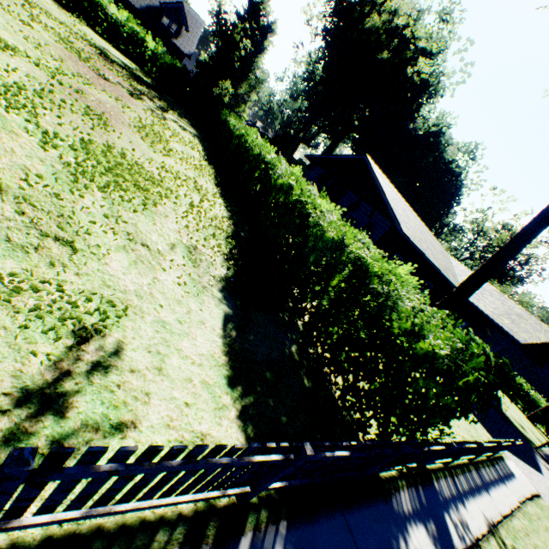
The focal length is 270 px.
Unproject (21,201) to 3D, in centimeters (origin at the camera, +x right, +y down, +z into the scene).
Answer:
(-371, -108, 403)

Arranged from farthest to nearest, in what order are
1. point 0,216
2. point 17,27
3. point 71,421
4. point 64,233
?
point 17,27
point 64,233
point 0,216
point 71,421

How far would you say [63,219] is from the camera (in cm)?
435

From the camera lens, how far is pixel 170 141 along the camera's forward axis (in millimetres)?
11031

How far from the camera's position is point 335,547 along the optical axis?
3.73 metres

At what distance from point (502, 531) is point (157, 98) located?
24533 millimetres

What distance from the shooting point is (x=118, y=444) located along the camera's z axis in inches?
119

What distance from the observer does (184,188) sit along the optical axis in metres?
8.14

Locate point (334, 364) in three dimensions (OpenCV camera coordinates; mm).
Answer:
(1210, 1836, 5570)

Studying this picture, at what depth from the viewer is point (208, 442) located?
3742 mm

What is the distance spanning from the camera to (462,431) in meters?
11.5

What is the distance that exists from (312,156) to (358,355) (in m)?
19.7

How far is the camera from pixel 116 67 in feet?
52.9

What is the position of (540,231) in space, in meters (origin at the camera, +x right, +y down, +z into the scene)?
(9.66, -1.57, 9.95)

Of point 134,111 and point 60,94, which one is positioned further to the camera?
point 134,111

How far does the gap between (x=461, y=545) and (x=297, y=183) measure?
398 inches

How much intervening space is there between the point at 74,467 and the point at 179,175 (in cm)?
817

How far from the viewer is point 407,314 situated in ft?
17.6

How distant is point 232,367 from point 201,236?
3409 mm

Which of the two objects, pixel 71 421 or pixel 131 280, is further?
pixel 131 280

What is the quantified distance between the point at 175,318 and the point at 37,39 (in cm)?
1240

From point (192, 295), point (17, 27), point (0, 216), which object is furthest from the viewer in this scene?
point (17, 27)

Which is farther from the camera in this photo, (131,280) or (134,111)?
(134,111)
